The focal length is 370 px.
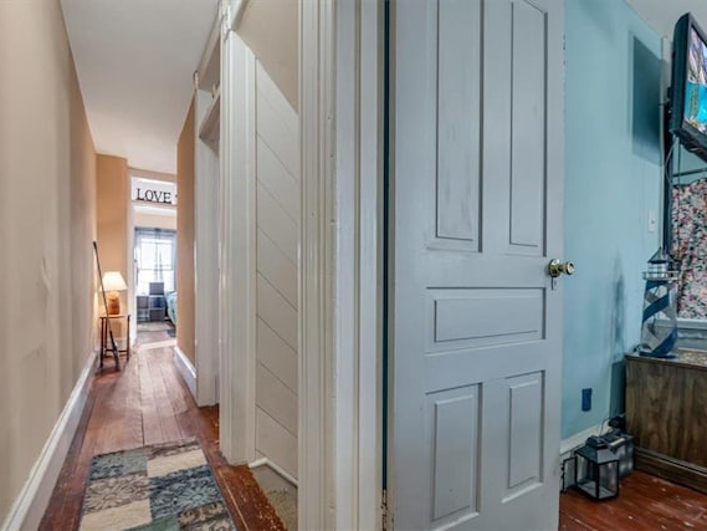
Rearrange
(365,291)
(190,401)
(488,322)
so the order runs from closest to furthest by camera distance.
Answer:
(365,291) < (488,322) < (190,401)

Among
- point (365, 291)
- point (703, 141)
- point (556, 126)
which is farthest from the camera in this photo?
point (703, 141)

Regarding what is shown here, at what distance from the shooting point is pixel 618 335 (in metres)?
2.03

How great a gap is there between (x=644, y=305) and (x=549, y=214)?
1.29m

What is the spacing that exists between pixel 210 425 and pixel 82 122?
271cm

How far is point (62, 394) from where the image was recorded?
2053 millimetres

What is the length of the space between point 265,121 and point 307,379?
1.29 m

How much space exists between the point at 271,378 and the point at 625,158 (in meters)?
2.28

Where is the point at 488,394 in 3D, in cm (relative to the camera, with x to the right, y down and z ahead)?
(41, 39, 111)

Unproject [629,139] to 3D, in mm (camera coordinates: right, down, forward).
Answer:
(1604, -729, 2092)

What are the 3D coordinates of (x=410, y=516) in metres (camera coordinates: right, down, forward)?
(0.15, 0.65, 0.94)

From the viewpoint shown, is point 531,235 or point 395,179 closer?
point 395,179

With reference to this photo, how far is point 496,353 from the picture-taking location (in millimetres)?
1126

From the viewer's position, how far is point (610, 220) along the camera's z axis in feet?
6.47

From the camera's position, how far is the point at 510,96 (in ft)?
3.84

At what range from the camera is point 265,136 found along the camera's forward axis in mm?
1734

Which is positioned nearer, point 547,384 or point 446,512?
point 446,512

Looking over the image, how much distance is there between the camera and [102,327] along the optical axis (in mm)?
4070

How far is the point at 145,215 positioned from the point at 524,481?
29.7 ft

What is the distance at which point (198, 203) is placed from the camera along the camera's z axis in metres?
2.72

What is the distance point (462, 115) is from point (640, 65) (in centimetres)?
196

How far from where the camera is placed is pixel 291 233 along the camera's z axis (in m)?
1.60

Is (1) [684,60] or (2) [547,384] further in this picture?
(1) [684,60]
